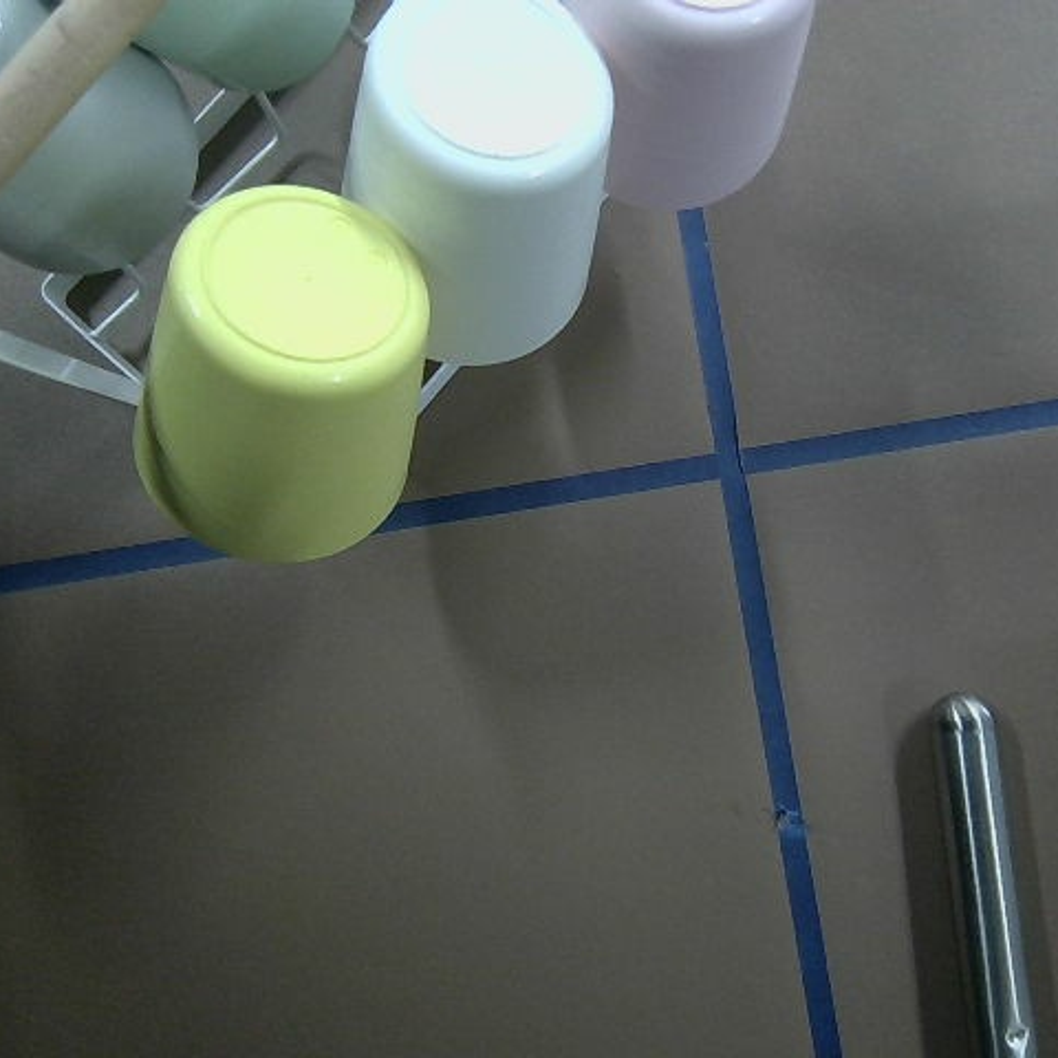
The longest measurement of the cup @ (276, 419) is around 4 in.
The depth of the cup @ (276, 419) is 9 in.
